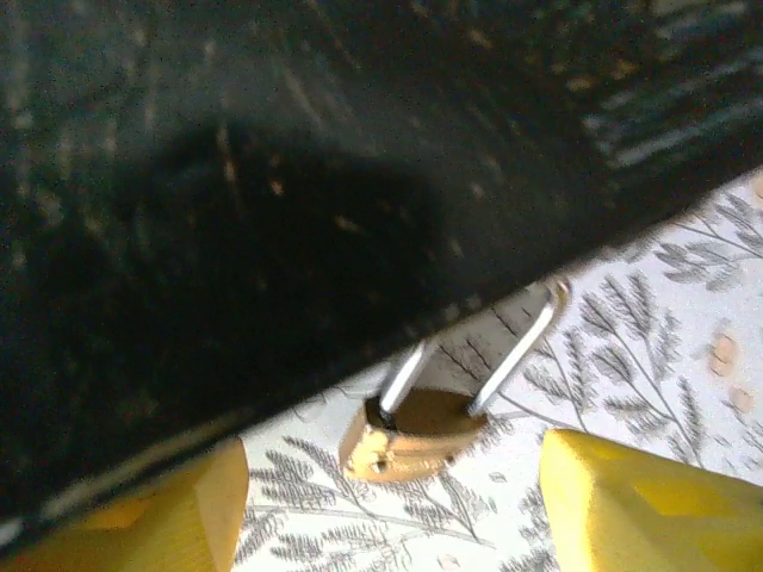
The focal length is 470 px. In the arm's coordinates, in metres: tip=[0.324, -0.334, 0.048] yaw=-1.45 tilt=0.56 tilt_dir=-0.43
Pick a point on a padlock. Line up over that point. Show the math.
Padlock: at (409, 431)
Going straight down, the gripper lands at: (382, 444)
Error right in the image ≈ 0.005 m
Error up in the image ≈ 0.002 m
Image right, in the arm's axes = (cos(yaw), sin(yaw)) = (cos(-1.45), sin(-1.45)) = (0.121, -0.993)
Image up, in the arm's axes = (-sin(yaw), cos(yaw)) = (0.993, 0.121)
Move = error right × image right + error up × image up = 0.005 × (0.121, -0.993) + 0.002 × (0.993, 0.121) = (0.003, -0.005) m
Goal = tip + move = (0.324, -0.334) + (0.003, -0.005) = (0.327, -0.339) m
Distance to move = √(0.003² + (-0.005)²) = 0.006 m
Lined up before the move (within 0.02 m)? 0.006 < 0.02, so yes
